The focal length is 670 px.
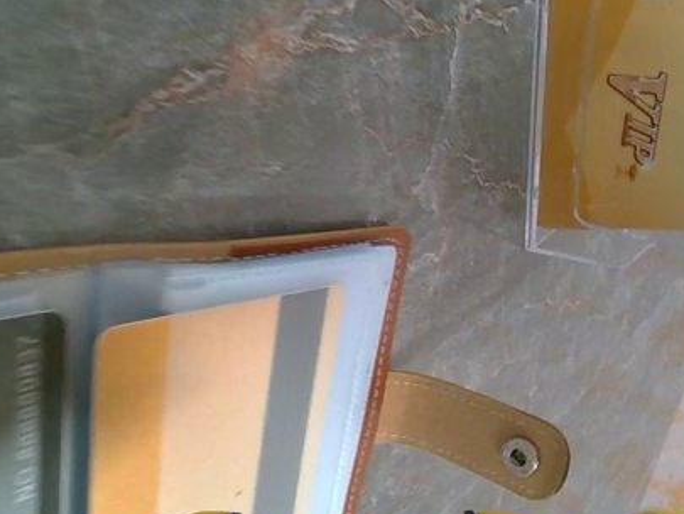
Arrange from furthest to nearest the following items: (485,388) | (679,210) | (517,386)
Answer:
(517,386), (485,388), (679,210)

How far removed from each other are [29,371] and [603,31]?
16.1 cm

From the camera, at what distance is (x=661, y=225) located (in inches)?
8.10

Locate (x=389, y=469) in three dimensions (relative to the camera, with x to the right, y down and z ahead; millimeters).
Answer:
(15, 65, 201)

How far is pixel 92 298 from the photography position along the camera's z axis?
0.337 feet

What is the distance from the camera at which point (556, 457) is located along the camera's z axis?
0.157m

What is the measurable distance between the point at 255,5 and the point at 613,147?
0.125 metres

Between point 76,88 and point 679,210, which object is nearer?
point 76,88

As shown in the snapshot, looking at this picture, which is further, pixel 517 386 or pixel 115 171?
pixel 517 386

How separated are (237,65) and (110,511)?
7.7cm

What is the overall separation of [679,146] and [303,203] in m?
0.119

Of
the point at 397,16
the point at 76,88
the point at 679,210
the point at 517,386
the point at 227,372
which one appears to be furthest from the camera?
the point at 517,386

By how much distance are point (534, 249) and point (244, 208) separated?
5.18 inches

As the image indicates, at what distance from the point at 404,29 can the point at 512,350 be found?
0.140 metres

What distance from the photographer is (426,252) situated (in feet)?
0.588

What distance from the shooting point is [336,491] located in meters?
0.164

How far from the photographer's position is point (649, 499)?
2.022ft

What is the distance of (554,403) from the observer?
0.305 m

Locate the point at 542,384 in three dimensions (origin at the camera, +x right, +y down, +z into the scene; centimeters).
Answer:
(8.7, 5.5, 28.4)

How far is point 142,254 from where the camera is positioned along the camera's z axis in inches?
4.29

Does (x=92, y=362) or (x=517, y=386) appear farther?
(x=517, y=386)

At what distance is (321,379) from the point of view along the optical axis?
0.469 feet

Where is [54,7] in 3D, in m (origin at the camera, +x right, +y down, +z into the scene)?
(-0.038, -0.033, 0.090)
